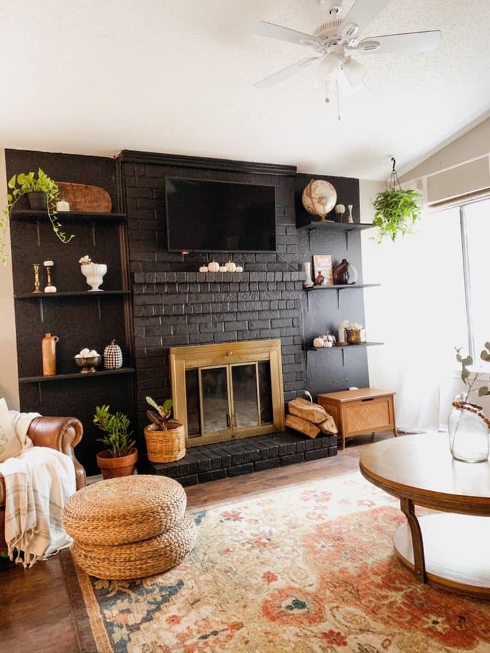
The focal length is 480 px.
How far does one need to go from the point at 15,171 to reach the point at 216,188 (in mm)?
1481

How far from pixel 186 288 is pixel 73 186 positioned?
1.13 m

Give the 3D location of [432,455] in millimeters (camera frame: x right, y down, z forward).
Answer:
(909, 625, 2312)

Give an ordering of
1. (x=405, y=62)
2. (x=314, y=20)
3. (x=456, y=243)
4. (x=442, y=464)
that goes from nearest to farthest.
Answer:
(x=442, y=464)
(x=314, y=20)
(x=405, y=62)
(x=456, y=243)

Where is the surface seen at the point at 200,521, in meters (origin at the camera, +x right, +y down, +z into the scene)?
(-0.26, 1.14, 2.79)

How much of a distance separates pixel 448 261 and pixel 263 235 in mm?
1759

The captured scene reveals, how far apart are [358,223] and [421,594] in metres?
3.36

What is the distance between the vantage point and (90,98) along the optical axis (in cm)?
302

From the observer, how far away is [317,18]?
2.62 meters

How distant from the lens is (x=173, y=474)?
337 centimetres

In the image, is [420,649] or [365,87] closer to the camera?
[420,649]

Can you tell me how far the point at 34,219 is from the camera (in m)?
3.44

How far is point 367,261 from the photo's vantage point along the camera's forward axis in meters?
4.81

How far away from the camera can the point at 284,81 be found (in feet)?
10.5

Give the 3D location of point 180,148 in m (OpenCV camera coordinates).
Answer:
(-0.50, -1.39, 3.73)

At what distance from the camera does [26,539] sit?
2447mm

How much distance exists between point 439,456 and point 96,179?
3046 millimetres

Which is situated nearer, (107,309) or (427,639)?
(427,639)

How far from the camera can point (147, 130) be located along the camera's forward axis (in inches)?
135

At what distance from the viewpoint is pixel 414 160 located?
179 inches

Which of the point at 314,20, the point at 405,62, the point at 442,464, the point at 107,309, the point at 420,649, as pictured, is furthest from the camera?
the point at 107,309

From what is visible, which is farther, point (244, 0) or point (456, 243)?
point (456, 243)

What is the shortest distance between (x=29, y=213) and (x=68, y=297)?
0.64 m
